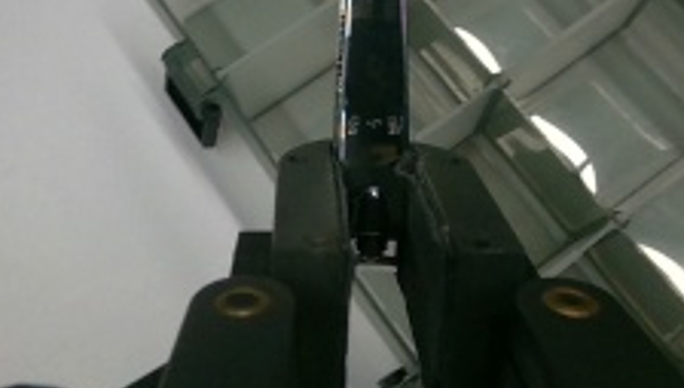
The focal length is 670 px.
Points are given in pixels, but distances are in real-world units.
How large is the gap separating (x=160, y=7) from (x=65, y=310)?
102 millimetres

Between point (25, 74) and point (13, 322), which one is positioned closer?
point (13, 322)

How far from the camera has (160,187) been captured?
0.223m

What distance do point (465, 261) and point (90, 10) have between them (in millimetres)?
215

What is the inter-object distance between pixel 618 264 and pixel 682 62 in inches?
3.25

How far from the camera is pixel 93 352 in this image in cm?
21.0

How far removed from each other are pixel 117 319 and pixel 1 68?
10.3 centimetres

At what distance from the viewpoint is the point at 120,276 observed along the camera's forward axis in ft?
0.708

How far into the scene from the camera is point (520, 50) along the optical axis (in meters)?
0.231

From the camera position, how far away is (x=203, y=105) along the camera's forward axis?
19.9 centimetres

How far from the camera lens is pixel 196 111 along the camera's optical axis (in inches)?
7.99

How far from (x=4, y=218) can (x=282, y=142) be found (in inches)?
3.87

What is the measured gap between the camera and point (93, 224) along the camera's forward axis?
220 mm

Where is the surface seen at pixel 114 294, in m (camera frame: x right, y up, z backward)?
(-0.074, -0.033, -0.215)

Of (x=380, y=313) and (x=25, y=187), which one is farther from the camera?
(x=25, y=187)

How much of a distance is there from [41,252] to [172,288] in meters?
0.047

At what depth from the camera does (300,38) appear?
196 mm

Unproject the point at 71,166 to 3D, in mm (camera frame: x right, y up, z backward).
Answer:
(-94, 10, -226)

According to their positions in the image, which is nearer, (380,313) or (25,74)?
(380,313)

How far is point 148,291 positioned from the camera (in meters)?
0.215

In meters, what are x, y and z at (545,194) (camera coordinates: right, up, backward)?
(0.063, 0.000, -0.211)
